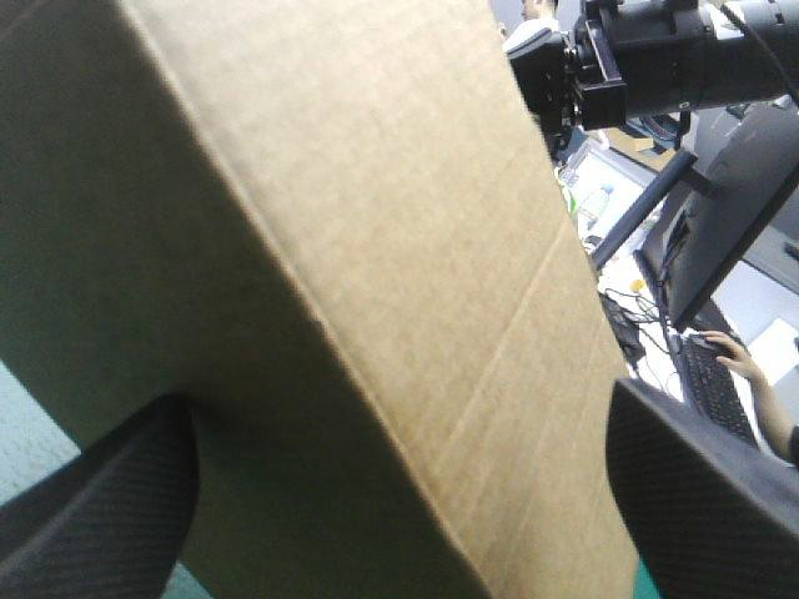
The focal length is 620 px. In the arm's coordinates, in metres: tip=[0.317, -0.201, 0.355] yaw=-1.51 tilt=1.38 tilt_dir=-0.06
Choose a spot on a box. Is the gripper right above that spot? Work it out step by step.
Box: pixel (284, 212)
Where the gripper would land: (402, 430)
Error right in the picture ≈ -0.040 m
Error up in the picture ≈ -0.001 m
Picture right, in the arm's axes = (cos(yaw), sin(yaw)) = (cos(-1.51), sin(-1.51)) = (0.061, -0.998)
Picture up, in the arm's axes = (-sin(yaw), cos(yaw)) = (0.998, 0.061)
Move = error right × picture right + error up × picture up = -0.040 × (0.061, -0.998) + (-0.001) × (0.998, 0.061) = (-0.003, 0.040) m
New position = tip + move = (0.317, -0.201) + (-0.003, 0.040) = (0.314, -0.161) m
Distance to move = √((-0.003)² + 0.040²) = 0.040 m
Lined up (within 0.02 m)? 0.040 ≥ 0.02, so no
